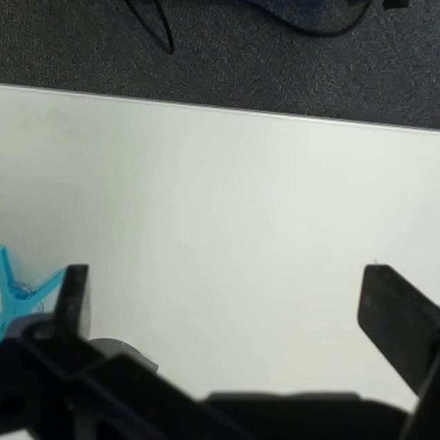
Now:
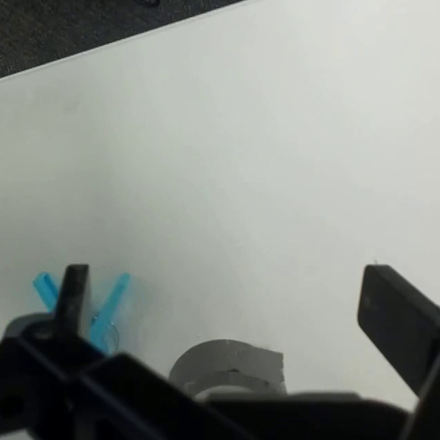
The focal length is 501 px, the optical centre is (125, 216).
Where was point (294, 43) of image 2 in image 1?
[250, 155]
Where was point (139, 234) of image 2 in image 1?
[87, 245]
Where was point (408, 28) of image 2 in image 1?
[328, 177]
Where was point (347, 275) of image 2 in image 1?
[224, 327]
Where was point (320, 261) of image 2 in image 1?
[210, 311]
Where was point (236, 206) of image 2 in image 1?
[166, 252]
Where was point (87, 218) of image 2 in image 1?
[52, 219]
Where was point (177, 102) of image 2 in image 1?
[153, 162]
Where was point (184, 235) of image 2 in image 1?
[120, 258]
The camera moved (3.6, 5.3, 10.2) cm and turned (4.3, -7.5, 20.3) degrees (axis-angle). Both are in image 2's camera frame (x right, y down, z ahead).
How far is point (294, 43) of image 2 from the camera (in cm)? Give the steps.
Same point in image 1: (250, 155)
Lens distortion: small
Without the rotation = (250, 155) rotated by (-4.3, 7.5, -20.3) degrees = (296, 138)
Disparity in y = 138 - 43 = 95 px
Pixels from centre = 138 - 216 = -78 px
Depth = (focal length * move down - pixels from centre * move ahead) / disparity = (501 * 5.3 - (-78) * 10.2) / 95 = (2655.3 - (-795.6)) / 95 = 3450.9 / 95 = 36.3 cm
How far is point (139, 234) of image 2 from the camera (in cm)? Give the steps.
Same point in image 1: (87, 245)
Lens distortion: small
Without the rotation = (87, 245) rotated by (-4.3, 7.5, -20.3) degrees = (170, 282)
Disparity in y = 282 - 234 = 48 px
Pixels from centre = 282 - 216 = 66 px
Depth = (focal length * move down - pixels from centre * move ahead) / disparity = (501 * 5.3 - 66 * 10.2) / 48 = (2655.3 - 673.2) / 48 = 1982.1 / 48 = 41.3 cm
